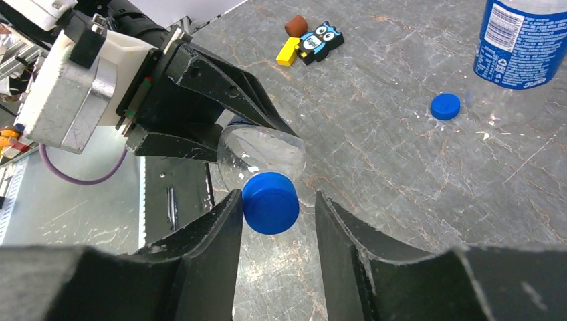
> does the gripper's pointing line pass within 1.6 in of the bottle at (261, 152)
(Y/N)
Y
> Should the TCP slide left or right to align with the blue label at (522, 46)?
right
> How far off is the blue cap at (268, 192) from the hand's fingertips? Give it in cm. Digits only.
0.9
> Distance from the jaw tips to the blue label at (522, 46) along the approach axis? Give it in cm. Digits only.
12.0
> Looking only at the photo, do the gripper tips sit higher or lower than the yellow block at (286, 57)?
lower
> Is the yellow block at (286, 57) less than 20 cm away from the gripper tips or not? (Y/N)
N
